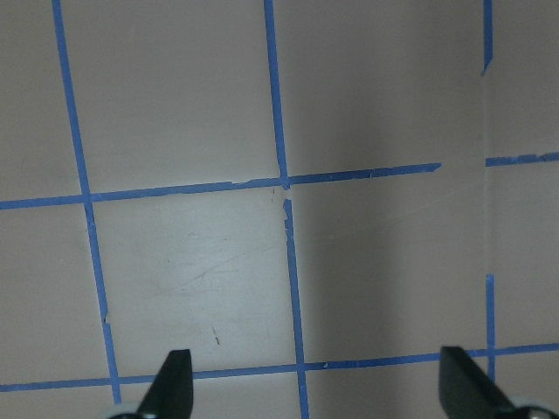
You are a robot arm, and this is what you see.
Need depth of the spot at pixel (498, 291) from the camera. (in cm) 49.6 centimetres
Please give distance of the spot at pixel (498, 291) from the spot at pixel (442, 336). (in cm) 8.7 centimetres
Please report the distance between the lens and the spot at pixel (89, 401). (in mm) 526 millimetres
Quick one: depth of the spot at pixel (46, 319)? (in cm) 51.0 centimetres
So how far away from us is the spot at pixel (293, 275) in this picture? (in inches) 19.6 inches
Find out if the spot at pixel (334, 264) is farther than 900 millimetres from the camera no
